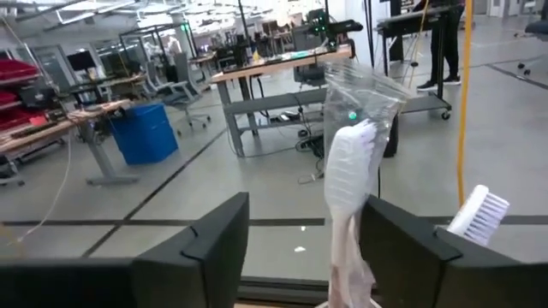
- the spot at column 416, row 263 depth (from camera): 7 cm.
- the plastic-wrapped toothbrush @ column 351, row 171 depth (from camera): 9 cm.
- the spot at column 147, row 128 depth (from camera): 297 cm.
